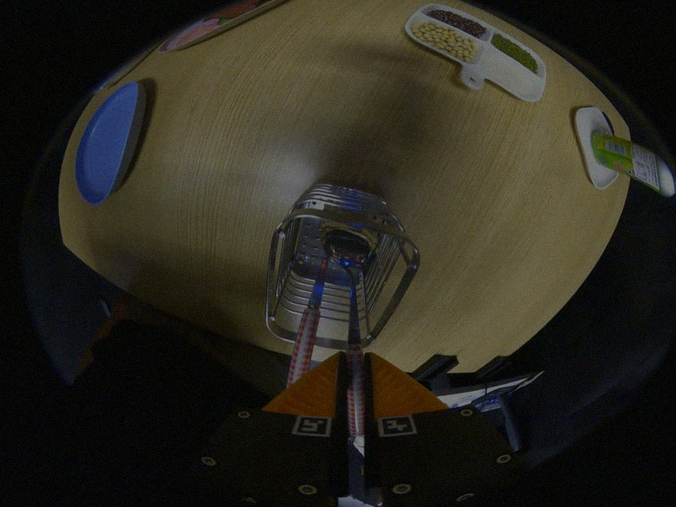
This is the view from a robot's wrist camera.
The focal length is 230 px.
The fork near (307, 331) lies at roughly 13.4 centimeters from the camera.
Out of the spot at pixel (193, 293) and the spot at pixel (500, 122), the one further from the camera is the spot at pixel (193, 293).
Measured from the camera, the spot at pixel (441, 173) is 17.7 centimeters away.
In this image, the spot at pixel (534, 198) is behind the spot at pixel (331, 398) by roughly 9.1 centimeters.
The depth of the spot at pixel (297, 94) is 14.6 centimeters.
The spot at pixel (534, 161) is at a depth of 15.3 centimeters.
